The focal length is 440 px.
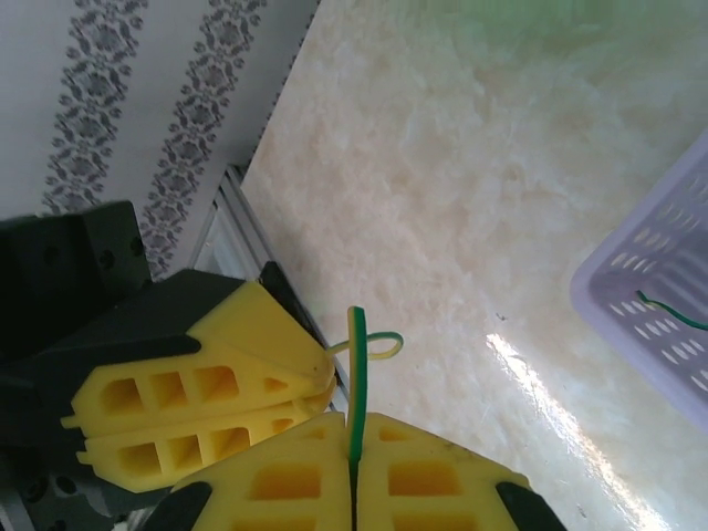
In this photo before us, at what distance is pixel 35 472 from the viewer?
0.119 m

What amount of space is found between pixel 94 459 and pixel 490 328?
0.940 feet

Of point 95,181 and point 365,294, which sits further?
point 95,181

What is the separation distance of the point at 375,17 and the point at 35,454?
0.478 metres

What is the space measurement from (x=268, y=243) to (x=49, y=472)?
48.9 centimetres

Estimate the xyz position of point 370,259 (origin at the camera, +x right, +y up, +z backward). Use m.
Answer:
(0.016, 0.011, -0.445)

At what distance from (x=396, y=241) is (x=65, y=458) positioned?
33.6cm

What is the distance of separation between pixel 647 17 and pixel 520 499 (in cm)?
32.4

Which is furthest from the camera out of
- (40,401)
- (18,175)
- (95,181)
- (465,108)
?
(95,181)

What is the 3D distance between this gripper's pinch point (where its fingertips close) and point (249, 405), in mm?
35

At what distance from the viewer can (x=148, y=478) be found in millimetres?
116

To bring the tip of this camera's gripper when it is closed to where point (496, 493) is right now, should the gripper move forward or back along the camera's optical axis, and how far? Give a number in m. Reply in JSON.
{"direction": "back", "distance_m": 0.033}

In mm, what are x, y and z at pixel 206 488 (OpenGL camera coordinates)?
(-21, -32, -63)

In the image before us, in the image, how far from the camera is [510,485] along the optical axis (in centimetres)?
6.3

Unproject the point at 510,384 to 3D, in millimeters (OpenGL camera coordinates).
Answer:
(117, -86, -325)

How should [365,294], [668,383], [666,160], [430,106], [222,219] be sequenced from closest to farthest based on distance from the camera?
[668,383], [666,160], [430,106], [365,294], [222,219]

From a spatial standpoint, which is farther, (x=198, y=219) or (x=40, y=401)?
(x=198, y=219)

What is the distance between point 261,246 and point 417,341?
0.303m

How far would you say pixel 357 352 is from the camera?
83mm

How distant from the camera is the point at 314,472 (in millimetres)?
70

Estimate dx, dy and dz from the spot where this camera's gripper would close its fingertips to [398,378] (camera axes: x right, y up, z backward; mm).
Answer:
(41, -67, -316)

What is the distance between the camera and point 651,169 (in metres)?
0.263

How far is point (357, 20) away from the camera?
1.571ft

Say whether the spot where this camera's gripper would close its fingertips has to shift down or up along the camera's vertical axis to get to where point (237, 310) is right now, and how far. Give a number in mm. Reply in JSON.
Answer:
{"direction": "up", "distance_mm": 24}

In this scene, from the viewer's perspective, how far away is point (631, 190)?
0.271m

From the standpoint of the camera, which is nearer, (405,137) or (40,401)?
(40,401)

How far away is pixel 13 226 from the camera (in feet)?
0.389
